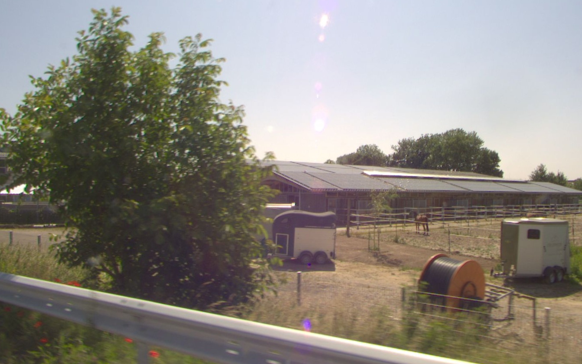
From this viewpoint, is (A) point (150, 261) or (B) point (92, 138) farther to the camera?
(A) point (150, 261)

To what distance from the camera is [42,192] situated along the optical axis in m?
7.84

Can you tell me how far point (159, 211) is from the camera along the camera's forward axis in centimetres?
632

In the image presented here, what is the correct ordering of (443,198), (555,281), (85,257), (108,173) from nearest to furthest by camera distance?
(108,173) < (85,257) < (555,281) < (443,198)

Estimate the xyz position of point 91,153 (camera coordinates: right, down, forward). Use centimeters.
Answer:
(-313, -42, 687)

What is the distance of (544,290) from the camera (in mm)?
17169

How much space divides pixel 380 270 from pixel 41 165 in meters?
16.5

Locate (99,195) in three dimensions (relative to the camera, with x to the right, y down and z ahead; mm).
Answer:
(-3115, 217, 7058)

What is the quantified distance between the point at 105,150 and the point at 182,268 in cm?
217

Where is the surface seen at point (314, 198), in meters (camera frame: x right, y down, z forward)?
(2.49, 1.76, 45.53)

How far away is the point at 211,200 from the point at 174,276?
135 cm

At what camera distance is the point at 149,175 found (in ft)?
23.4

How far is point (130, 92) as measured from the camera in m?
6.89

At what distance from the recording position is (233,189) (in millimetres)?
7400

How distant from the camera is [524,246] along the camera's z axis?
17.9 metres

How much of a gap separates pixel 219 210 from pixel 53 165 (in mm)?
2782

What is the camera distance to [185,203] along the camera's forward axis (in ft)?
23.4

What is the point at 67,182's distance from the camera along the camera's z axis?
22.9 ft

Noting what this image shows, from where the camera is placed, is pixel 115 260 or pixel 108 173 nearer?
pixel 108 173

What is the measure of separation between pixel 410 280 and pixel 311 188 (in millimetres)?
22564

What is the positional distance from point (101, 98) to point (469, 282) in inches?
350

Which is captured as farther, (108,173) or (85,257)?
(85,257)

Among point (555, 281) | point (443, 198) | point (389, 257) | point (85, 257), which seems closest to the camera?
point (85, 257)
